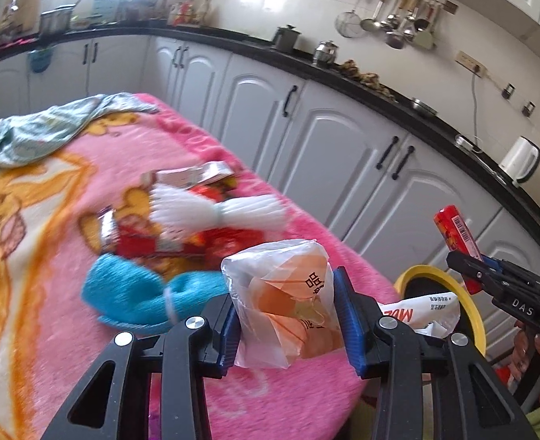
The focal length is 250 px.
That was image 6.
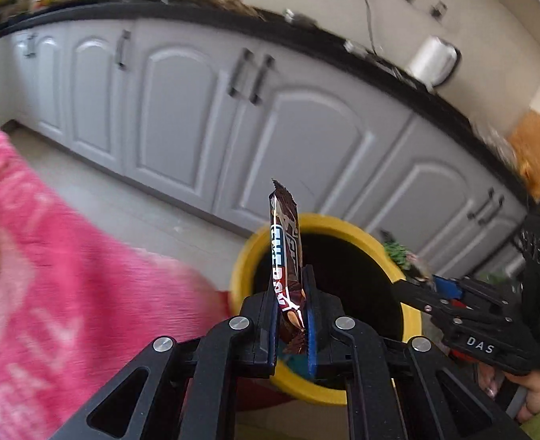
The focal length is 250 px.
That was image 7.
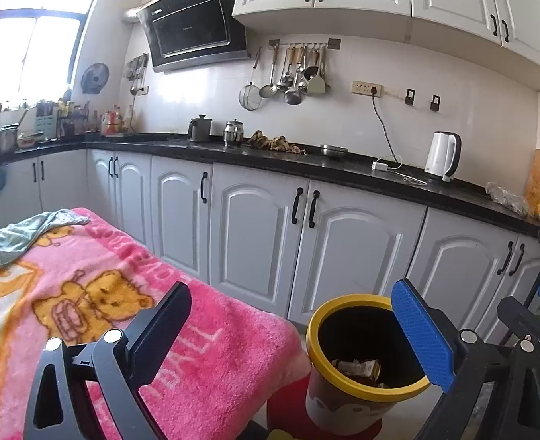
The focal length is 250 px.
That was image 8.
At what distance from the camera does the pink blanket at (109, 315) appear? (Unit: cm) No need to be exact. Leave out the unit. 29
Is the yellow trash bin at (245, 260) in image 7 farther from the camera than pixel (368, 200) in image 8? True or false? False
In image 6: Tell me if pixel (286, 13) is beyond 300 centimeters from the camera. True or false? False
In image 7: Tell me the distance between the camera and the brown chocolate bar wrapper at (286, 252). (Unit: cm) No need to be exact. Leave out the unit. 11
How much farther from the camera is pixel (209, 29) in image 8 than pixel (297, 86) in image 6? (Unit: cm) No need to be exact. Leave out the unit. 39
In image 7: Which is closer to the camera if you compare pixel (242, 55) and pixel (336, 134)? pixel (242, 55)
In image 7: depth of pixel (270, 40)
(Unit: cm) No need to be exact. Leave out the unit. 44
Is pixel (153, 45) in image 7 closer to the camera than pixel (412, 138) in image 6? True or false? True
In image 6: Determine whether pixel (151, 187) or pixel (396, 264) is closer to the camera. pixel (151, 187)
